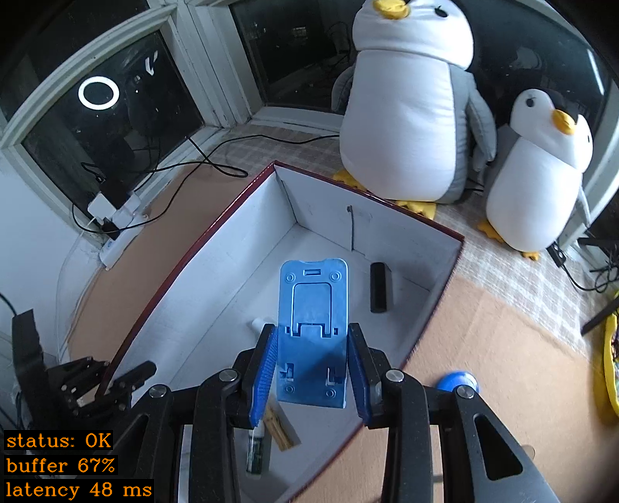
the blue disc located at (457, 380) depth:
18 cm
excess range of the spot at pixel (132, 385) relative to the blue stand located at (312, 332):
5 cm
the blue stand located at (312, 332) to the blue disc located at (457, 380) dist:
17 cm
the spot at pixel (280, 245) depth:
29 cm
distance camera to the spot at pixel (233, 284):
26 cm
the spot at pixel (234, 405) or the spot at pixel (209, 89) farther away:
the spot at pixel (209, 89)
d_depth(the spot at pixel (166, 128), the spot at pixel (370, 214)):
21 cm
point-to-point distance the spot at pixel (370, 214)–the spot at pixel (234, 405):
18 cm
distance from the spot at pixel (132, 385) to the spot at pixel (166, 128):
53 cm
